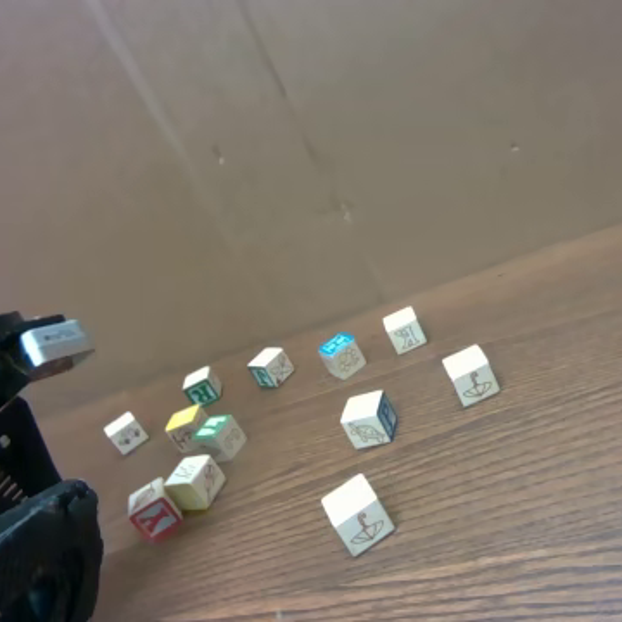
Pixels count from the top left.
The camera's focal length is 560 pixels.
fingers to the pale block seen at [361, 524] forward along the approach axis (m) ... 0.177
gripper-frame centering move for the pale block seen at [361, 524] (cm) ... left: 2.0; down: 18.3
